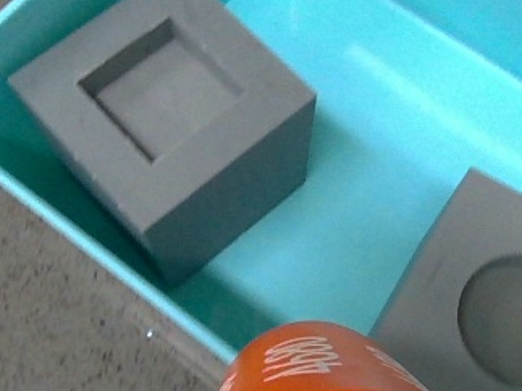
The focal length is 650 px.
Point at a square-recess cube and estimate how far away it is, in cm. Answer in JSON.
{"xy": [168, 109], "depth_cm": 26.8}
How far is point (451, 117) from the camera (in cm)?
34.0
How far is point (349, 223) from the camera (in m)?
0.323
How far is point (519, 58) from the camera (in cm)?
33.4
